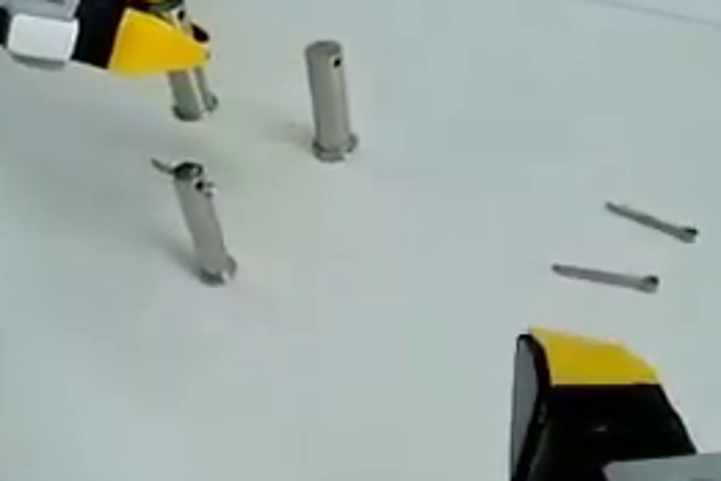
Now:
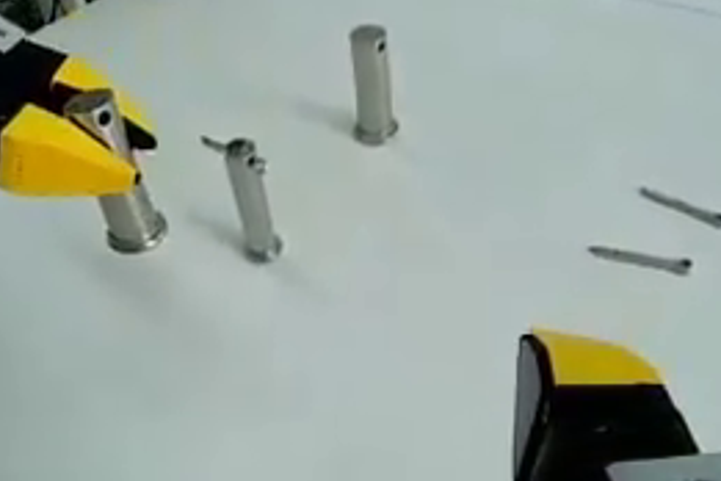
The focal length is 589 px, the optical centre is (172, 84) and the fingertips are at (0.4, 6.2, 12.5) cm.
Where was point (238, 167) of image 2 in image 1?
[187, 190]
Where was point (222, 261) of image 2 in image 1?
[177, 282]
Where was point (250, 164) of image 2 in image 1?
[198, 187]
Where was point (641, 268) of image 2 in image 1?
[606, 286]
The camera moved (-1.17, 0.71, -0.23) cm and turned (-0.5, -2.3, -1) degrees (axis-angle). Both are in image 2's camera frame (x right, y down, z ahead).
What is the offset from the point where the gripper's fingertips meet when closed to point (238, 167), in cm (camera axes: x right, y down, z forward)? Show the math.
In image 1: (187, 190)
Lens distortion: small
Corrected for the turn = (187, 190) rotated by (0.5, 2.3, 1) degrees = (209, 185)
Disparity in x = 209 - 238 = -29 px
Pixels from centre = 209 - 172 = 37 px
Depth = (focal length * move right - pixels from centre * move ahead) / disparity = (589 * (-1.17) - 37 * (-0.23)) / (-29) = (-689.13 - (-8.51)) / (-29) = -680.62 / (-29) = 23.5 cm
Right of the camera = (x - centre x) * depth / focal length = (238 - 172) * 23.5 / 589 = 2.6 cm
Down from the camera = (y - centre y) * depth / focal length = (167 - 84) * 23.5 / 589 = 3.3 cm
Offset = (right, down, depth) - fingertips = (2.6, 3.3, 23.5) - (0.4, 6.2, 12.5) = (2.2, -2.9, 11.0) cm
If I closed now, would that point be between the fingertips? no
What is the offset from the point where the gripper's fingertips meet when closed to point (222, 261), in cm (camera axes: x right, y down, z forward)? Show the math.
In image 1: (177, 282)
Lens distortion: small
Corrected for the turn = (177, 282) rotated by (0.5, 2.3, 1) degrees = (197, 277)
Disparity in x = 197 - 222 = -25 px
Pixels from centre = 197 - 172 = 25 px
Depth = (focal length * move right - pixels from centre * move ahead) / disparity = (589 * (-1.17) - 25 * (-0.23)) / (-25) = (-689.13 - (-5.75)) / (-25) = -683.38 / (-25) = 27.3 cm
Right of the camera ≈ 2.4 cm
Down from the camera ≈ 8.5 cm
Offset = (right, down, depth) - fingertips = (2.4, 8.5, 27.3) - (0.4, 6.2, 12.5) = (2.0, 2.3, 14.8) cm
If I closed now, would that point be between the fingertips? no
